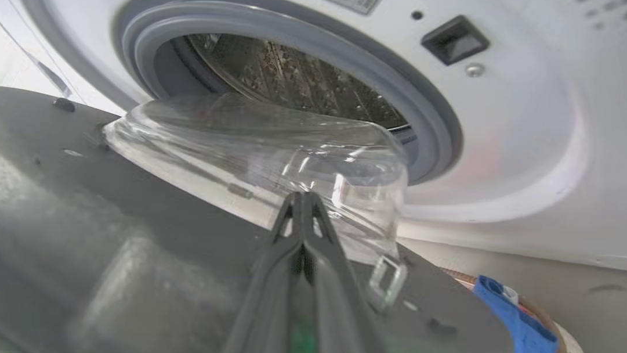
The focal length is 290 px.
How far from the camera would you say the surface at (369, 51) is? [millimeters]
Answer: 162
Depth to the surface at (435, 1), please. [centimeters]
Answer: 11.9
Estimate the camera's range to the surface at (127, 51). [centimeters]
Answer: 23.6
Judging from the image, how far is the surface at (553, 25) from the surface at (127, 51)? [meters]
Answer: 0.281
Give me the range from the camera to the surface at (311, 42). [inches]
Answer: 6.5
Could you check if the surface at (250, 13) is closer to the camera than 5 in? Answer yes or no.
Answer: no
